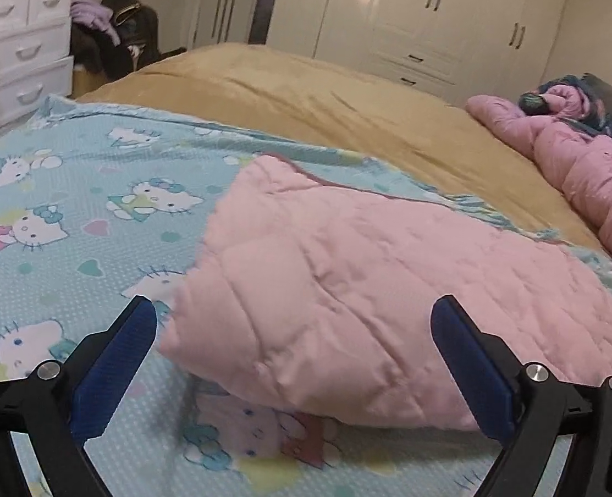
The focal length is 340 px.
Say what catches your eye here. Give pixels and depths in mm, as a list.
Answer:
- folded pink quilted garment [380,298]: 239 mm
- blue cartoon-cat sheet [34,210]: 320 mm

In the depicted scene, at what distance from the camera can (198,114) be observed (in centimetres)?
64.4

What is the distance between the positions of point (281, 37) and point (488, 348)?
2.764 m

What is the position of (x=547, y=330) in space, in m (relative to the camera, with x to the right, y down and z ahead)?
(0.242, 0.090, 0.272)

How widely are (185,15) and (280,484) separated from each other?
359.0cm

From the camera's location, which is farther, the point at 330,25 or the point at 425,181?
the point at 330,25

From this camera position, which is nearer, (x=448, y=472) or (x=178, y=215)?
(x=448, y=472)

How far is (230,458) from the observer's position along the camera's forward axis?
0.695 feet

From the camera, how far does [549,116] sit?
1.177 metres

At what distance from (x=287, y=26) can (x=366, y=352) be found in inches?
105.58

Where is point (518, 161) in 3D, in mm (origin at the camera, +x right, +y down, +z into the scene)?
(862, -320, 1137)

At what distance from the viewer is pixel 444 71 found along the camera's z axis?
2324mm

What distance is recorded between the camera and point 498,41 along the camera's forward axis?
207.1cm

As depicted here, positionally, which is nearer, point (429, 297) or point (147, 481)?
point (147, 481)

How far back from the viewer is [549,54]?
2.031 meters

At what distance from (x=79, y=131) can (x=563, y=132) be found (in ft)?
5.212

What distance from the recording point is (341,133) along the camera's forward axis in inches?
29.57

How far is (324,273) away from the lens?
0.244 m
